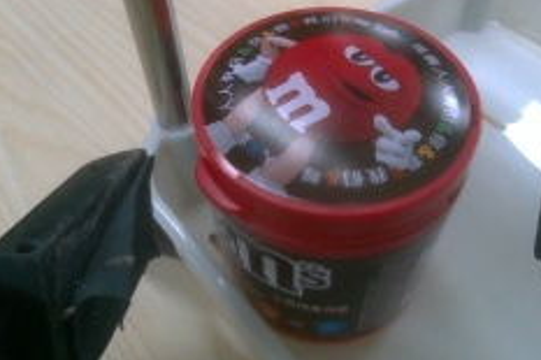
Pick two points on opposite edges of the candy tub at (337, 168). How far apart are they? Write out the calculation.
Physical size ≈ 6.0 cm
Edge pixels: (194, 98), (437, 225)
Size in pixels = sqrt((437 - 194)^2 + (225 - 98)^2) = 274 px
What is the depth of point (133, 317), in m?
0.197
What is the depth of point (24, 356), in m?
0.066
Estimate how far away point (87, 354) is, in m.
0.070
